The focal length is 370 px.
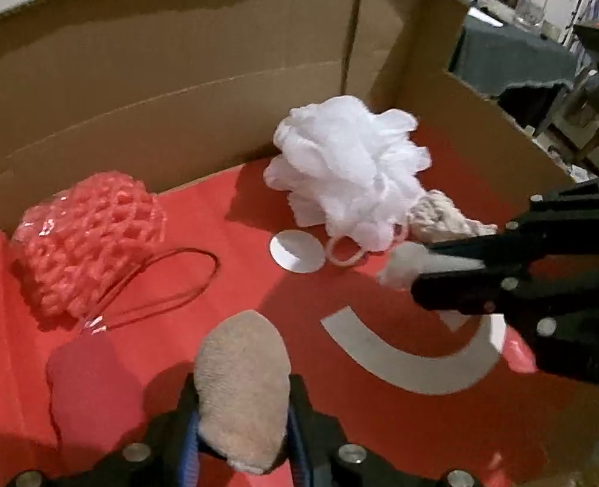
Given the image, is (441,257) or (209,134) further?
(209,134)

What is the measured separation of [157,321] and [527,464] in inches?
8.48

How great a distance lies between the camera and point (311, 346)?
0.170 metres

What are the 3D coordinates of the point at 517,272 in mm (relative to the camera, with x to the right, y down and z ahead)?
(87, 8, 125)

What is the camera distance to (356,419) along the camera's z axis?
5.94 inches

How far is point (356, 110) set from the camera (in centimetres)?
18.6

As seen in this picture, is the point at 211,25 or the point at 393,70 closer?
the point at 211,25

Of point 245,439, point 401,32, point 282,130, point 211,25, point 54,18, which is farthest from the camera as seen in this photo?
point 401,32

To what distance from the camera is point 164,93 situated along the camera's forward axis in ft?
0.552

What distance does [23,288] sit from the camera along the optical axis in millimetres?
147

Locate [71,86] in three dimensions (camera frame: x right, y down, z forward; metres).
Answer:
(-0.100, -0.077, 0.132)

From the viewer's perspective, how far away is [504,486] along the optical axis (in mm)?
135

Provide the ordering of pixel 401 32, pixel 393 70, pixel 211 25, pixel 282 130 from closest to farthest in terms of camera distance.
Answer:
1. pixel 211 25
2. pixel 282 130
3. pixel 401 32
4. pixel 393 70

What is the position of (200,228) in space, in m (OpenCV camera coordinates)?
(-0.056, -0.009, 0.202)

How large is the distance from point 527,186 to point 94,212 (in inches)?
10.20

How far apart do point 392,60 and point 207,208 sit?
0.573ft

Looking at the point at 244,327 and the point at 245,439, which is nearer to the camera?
the point at 245,439

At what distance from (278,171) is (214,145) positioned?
5.6 cm

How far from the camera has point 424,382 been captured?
167 mm

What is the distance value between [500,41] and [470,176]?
2.407 feet

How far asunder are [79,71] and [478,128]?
248mm

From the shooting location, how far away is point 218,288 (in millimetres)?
181

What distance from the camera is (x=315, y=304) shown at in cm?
18.4
